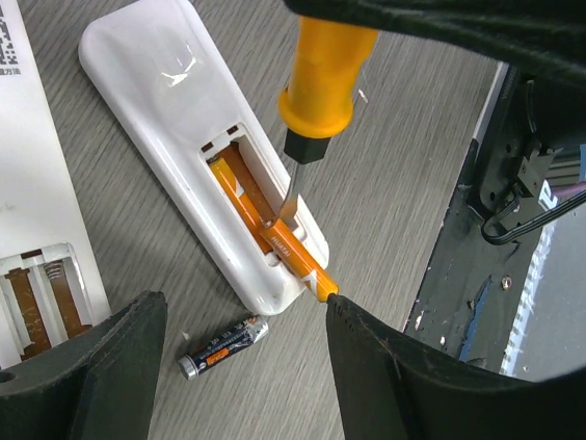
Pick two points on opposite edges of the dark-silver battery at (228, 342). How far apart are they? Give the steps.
Physical size ≈ 4.4 cm
Edge pixels: (182, 370), (266, 321)
Size in pixels = √((266 − 182)² + (370 − 321)²) = 97 px
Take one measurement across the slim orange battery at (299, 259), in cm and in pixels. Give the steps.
Physical size ≈ 1.1 cm
Edge pixels: (289, 269), (308, 252)
Size in pixels = √((308 − 289)² + (269 − 252)²) = 25 px
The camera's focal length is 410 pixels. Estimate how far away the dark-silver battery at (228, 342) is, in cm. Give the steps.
Depth = focal length × physical size ÷ size in pixels = 410 × 4.4 ÷ 97 = 18.6 cm
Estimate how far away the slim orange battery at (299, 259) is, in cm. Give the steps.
Depth = focal length × physical size ÷ size in pixels = 410 × 1.1 ÷ 25 = 18.0 cm
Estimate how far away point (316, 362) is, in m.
0.21
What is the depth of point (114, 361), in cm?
9.2
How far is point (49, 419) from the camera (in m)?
0.06
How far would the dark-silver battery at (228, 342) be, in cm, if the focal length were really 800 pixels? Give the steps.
Depth = focal length × physical size ÷ size in pixels = 800 × 4.4 ÷ 97 = 36.3 cm
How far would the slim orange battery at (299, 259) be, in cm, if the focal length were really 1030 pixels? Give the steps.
Depth = focal length × physical size ÷ size in pixels = 1030 × 1.1 ÷ 25 = 45.3 cm
